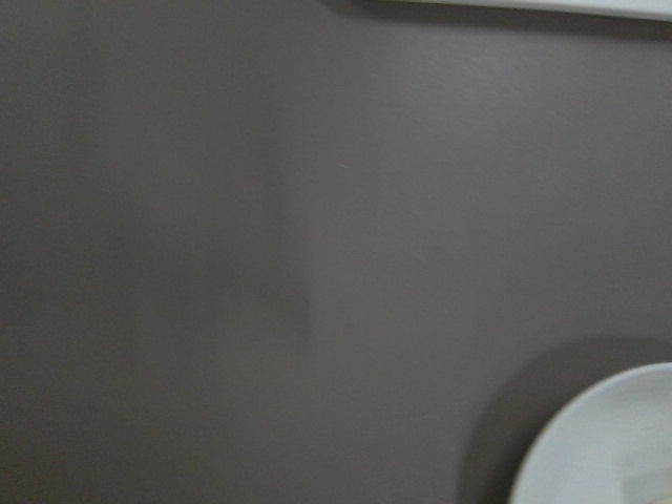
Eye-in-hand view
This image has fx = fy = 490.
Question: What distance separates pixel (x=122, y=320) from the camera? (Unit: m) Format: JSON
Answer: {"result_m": 0.253}

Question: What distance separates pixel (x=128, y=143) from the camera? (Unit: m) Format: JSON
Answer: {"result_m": 0.262}

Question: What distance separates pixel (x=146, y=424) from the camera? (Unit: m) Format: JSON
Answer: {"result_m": 0.249}

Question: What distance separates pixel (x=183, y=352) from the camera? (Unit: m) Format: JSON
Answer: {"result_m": 0.252}

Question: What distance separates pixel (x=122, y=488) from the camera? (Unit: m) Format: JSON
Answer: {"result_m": 0.241}

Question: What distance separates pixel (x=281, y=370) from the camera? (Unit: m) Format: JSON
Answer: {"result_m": 0.255}

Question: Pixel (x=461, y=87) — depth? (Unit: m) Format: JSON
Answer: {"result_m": 0.279}

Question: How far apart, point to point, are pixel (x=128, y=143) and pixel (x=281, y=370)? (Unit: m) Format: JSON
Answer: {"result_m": 0.146}

